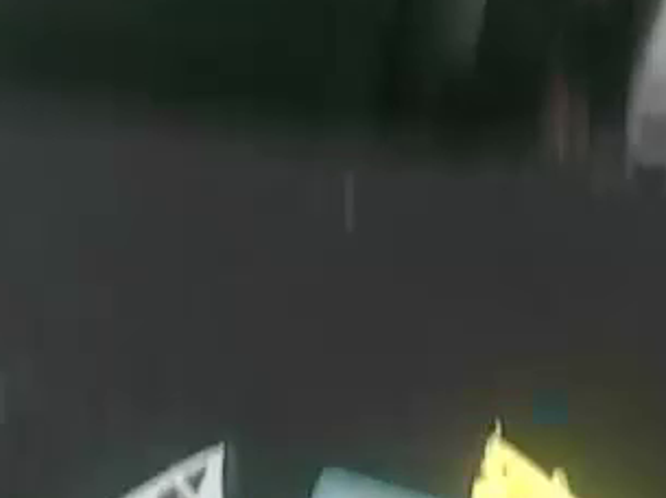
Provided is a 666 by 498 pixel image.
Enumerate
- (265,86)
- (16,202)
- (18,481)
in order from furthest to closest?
(265,86)
(16,202)
(18,481)

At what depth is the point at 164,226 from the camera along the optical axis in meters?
0.540

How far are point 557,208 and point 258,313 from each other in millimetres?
194

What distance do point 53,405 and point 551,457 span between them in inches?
8.42

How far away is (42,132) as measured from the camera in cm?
61.5

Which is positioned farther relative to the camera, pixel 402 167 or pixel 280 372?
pixel 402 167

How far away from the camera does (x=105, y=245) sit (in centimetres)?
52.2

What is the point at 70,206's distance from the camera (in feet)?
1.803

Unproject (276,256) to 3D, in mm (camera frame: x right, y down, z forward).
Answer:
(-30, 4, 522)

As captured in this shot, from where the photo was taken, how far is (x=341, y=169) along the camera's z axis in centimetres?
59.7

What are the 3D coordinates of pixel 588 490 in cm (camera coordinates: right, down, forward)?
(10.4, 9.8, 40.1)

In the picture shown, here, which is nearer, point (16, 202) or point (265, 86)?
point (16, 202)

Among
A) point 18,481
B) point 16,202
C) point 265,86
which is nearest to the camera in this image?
point 18,481

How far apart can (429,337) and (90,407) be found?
160mm

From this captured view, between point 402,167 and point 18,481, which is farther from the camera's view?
point 402,167

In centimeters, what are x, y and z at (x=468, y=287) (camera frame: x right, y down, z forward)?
(6.9, 2.0, 50.7)

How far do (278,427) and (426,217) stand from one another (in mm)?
184

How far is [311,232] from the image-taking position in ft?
1.774

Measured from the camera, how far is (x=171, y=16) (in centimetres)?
82.0

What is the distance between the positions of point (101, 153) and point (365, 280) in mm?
194

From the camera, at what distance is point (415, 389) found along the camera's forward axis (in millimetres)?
443

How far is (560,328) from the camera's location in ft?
1.586

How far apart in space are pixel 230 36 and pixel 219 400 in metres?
0.454
